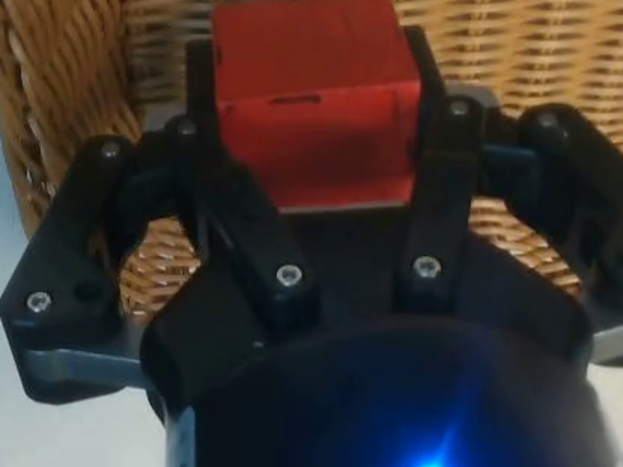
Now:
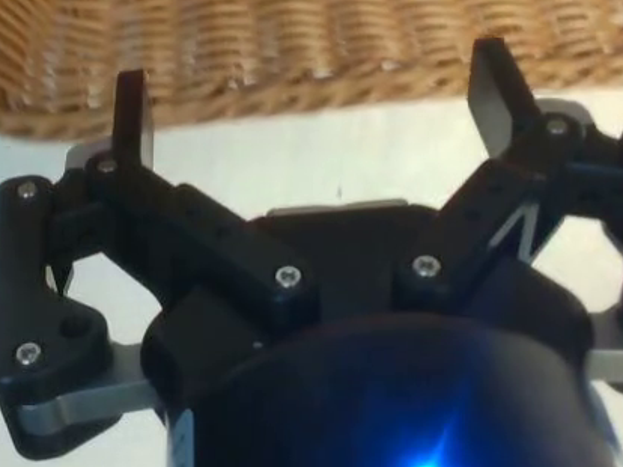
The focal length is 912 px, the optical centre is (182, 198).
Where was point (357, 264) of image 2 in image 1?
moved
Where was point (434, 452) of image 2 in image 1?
on the gripper
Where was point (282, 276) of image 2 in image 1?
moved
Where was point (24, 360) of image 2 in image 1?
moved
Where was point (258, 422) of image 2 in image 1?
on the gripper
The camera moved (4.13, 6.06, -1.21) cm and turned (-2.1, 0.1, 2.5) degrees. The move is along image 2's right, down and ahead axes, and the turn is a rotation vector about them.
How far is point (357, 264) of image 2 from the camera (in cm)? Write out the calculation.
In image 1: it moved, so can't triangulate
Estimated depth ≈ 14.4 cm
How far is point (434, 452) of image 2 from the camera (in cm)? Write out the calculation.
In image 1: it moves with the camera, so can't triangulate
Estimated depth ≈ 10.4 cm
